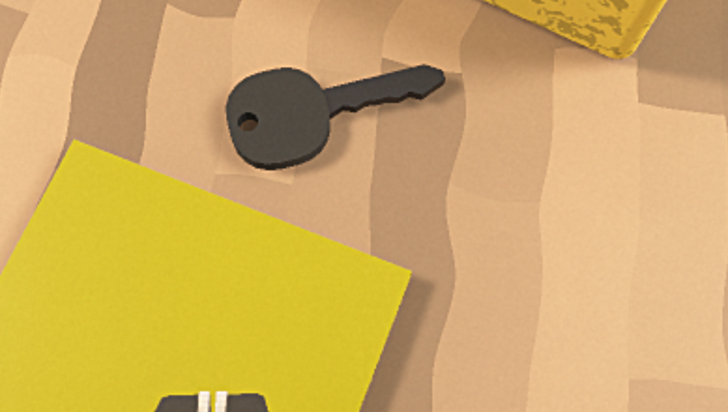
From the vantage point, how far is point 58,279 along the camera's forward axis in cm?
15.3

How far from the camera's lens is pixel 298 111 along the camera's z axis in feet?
0.540

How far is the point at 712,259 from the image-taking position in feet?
0.527

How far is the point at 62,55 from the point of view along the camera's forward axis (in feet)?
0.564

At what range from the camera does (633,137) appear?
16.8cm

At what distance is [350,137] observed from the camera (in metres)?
0.167

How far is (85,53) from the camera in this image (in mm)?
172

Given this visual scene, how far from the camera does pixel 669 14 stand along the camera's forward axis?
0.176 metres
